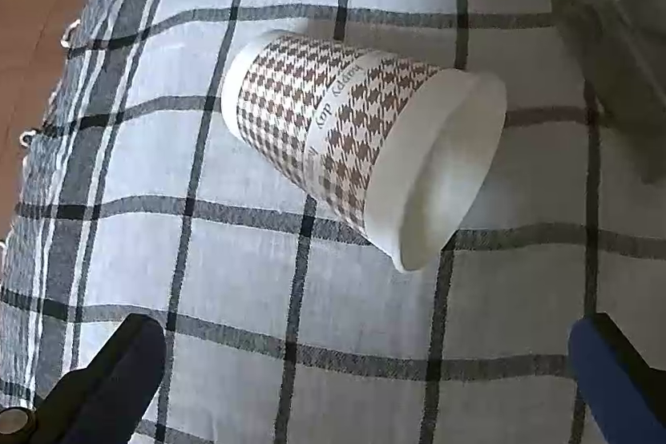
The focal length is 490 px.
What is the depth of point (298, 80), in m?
0.163
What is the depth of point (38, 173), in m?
0.245
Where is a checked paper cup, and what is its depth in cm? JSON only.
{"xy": [393, 142], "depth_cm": 14.0}
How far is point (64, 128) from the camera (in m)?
0.250
